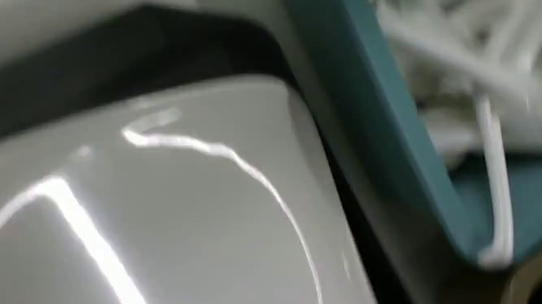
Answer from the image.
Measure the straight-line distance from the point at (357, 159) to the point at (207, 41). Answer in cm. A rough figure will do. Digits only.
11

How far apart are the point at (144, 13) and the point at (43, 24) in real space, point to point (cm)? A rough figure will do. Digits only.
5

Tell me how far into the scene the point at (144, 13) sits, measured from the camera. Answer in cm. A rough figure will do. Digits only.
38

Along the viewing direction, how far away is the point at (207, 41) (cm)? A rough figure will do. Digits only.
40

In terms of distance to the camera, which is greater: the point at (357, 159) or the point at (43, 24)?
point at (357, 159)

